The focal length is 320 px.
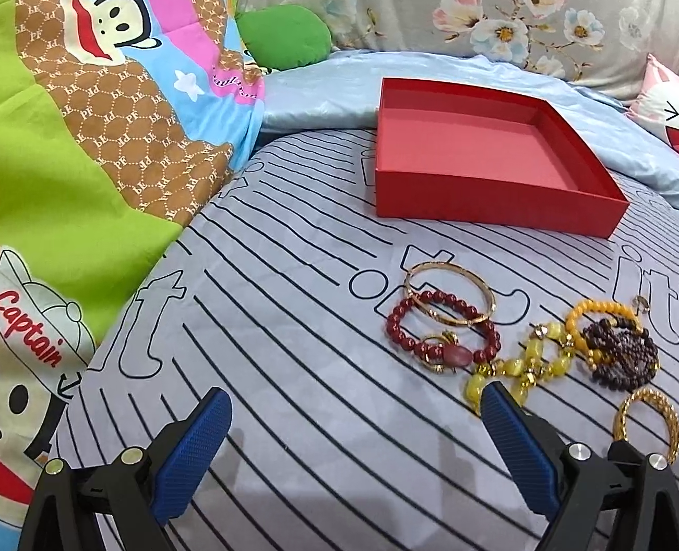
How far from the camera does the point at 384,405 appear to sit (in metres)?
0.149

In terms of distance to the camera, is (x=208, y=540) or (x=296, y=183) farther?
(x=296, y=183)

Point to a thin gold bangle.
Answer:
(450, 293)

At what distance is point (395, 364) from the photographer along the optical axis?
166mm

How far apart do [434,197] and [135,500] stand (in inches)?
10.00

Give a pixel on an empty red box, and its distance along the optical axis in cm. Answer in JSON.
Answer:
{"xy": [484, 165], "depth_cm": 30.9}

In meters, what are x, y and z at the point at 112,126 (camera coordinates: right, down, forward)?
(-0.258, -0.173, 0.269)

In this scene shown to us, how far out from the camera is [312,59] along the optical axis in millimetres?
863

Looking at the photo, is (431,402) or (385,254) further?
(385,254)

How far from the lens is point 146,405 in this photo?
0.493 ft

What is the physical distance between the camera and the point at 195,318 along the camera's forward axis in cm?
19.7

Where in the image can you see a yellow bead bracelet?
(525, 368)

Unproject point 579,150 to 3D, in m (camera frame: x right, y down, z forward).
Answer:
(0.274, -0.151, 0.274)

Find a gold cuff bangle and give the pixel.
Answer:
(648, 423)

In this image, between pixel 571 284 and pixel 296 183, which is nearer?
pixel 571 284

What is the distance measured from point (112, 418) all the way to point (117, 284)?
14.3 centimetres

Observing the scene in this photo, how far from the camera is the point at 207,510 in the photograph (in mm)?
111

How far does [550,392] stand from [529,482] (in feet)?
0.334

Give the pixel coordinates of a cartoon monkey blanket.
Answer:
(40,165)

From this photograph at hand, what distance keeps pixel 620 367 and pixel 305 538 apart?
0.205 m

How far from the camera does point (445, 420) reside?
0.139m

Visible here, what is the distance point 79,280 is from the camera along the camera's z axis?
213mm

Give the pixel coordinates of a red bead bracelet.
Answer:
(457, 355)
